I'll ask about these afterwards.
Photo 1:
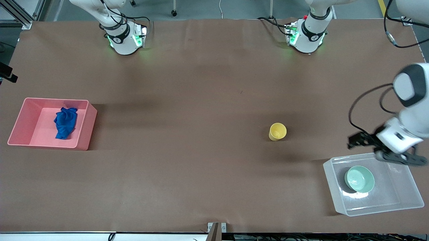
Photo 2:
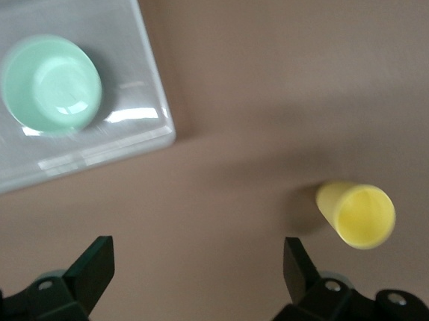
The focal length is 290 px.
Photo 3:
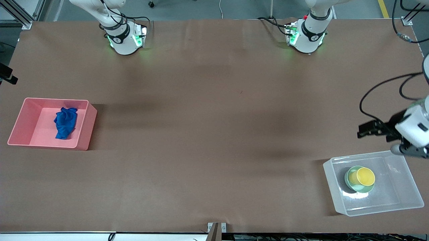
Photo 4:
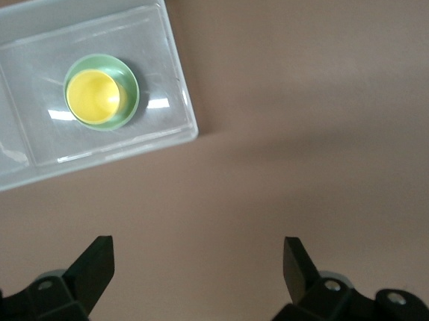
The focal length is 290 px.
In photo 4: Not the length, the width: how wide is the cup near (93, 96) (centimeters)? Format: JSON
{"result_cm": 10.8}
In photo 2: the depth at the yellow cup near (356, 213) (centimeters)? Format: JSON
{"result_cm": 40.8}
